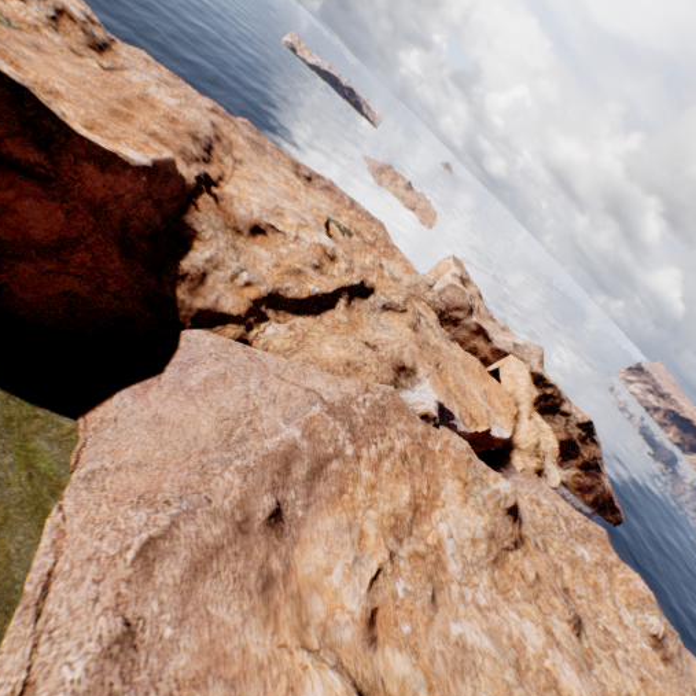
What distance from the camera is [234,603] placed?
14.7m

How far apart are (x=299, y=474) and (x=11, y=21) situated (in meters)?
32.1

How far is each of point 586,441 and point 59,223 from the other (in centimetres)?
7484

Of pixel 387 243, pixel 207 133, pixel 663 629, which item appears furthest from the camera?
pixel 387 243

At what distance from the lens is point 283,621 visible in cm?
1575

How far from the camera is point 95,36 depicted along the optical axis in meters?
36.2

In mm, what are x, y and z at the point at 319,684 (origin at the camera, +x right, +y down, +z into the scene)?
(-939, 11373, 14559)

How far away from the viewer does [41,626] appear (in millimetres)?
11781

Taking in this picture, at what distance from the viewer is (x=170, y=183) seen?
26225 millimetres

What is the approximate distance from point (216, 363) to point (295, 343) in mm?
8354

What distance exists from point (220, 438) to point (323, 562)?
709 centimetres

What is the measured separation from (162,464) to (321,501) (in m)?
7.08

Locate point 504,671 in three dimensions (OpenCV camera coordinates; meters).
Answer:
(7.76, 16.00, 20.66)

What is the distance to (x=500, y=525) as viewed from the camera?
28.8m

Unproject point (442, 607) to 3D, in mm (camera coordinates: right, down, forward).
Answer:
(4934, 13416, 21952)

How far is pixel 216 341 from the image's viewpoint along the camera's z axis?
26.9 meters

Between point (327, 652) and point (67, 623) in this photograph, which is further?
point (327, 652)

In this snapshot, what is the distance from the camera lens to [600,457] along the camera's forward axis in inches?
2777

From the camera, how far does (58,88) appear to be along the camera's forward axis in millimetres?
21131

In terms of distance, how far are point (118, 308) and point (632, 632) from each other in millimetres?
41793

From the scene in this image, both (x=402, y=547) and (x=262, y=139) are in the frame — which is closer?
(x=402, y=547)

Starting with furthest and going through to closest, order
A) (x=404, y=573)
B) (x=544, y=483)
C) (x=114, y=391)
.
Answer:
(x=544, y=483) > (x=404, y=573) > (x=114, y=391)
